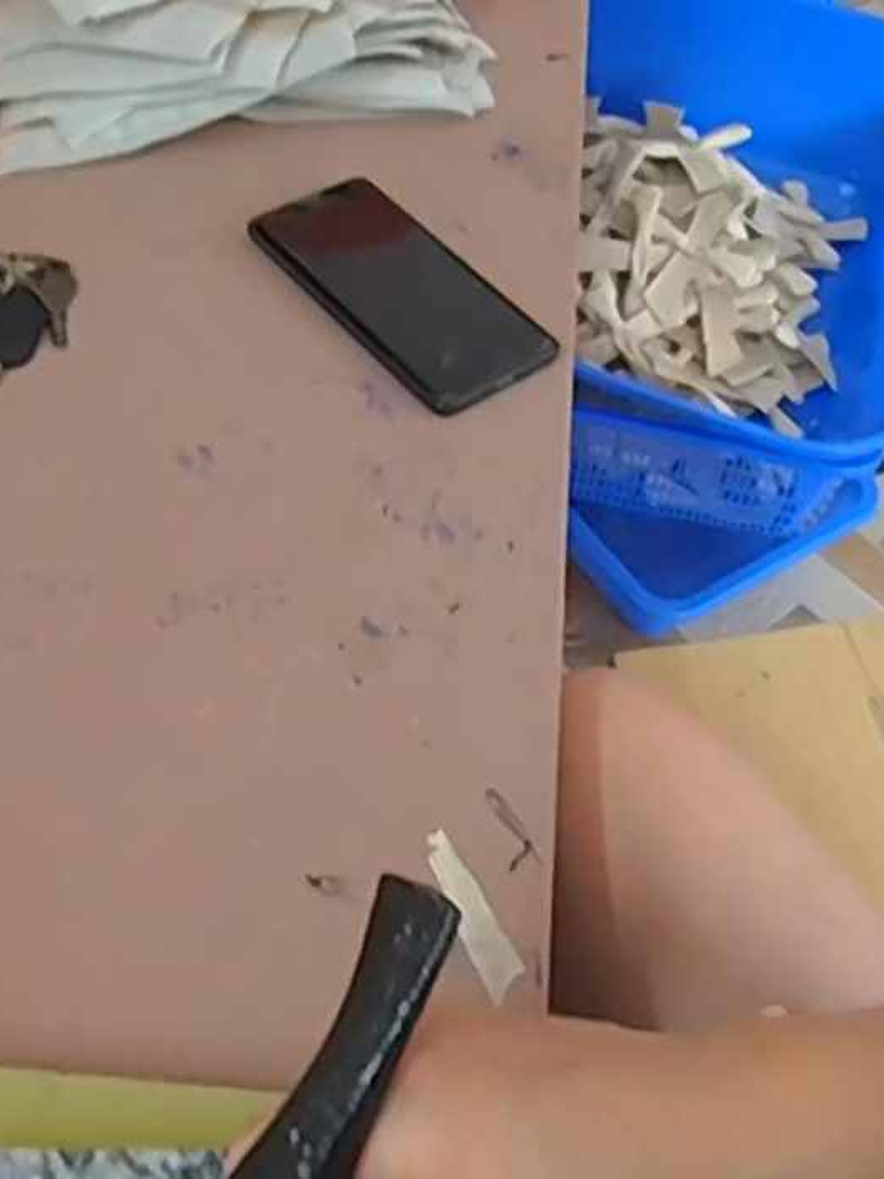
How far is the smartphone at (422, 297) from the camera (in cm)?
57.1
